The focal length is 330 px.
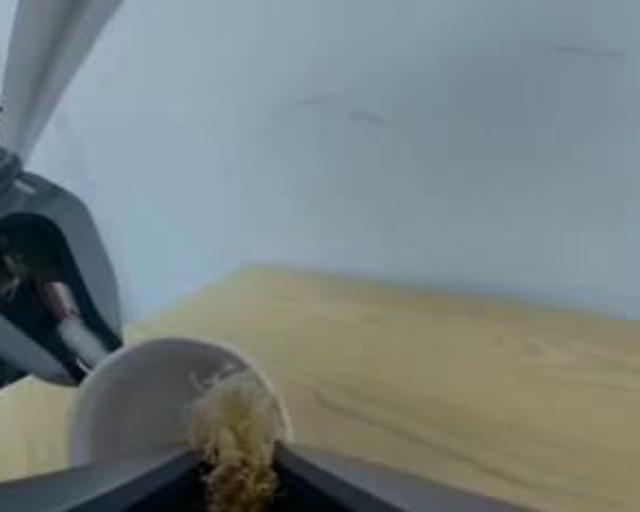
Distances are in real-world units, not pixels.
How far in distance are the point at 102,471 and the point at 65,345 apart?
0.097 meters

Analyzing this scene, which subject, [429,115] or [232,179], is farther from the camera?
[232,179]

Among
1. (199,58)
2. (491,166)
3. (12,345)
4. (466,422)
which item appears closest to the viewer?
(12,345)

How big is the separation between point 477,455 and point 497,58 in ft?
1.067

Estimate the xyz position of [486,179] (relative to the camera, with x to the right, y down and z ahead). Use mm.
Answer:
(172, -78, 335)

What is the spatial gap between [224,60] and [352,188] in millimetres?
279

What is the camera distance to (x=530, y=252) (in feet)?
1.103

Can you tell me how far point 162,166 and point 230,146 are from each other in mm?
242

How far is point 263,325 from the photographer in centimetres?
40.6

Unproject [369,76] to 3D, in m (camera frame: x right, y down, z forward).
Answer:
(0.061, -0.199, 0.356)

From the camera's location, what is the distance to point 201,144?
560 millimetres

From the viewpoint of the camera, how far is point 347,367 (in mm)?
310

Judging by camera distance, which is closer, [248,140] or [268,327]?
[268,327]

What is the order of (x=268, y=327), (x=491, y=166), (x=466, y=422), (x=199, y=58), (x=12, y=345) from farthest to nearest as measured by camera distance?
(x=199, y=58), (x=268, y=327), (x=491, y=166), (x=466, y=422), (x=12, y=345)

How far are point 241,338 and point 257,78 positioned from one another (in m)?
0.358

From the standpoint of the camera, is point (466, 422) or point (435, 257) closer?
point (466, 422)

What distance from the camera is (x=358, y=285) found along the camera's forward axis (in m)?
0.461

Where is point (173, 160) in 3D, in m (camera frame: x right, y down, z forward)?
(-0.296, -0.205, 0.631)

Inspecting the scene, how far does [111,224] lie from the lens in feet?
3.262

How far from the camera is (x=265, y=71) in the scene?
16.74 inches

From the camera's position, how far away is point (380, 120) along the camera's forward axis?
1.221 ft

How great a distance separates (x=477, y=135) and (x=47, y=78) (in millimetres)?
1372

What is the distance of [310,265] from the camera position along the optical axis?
0.533 metres
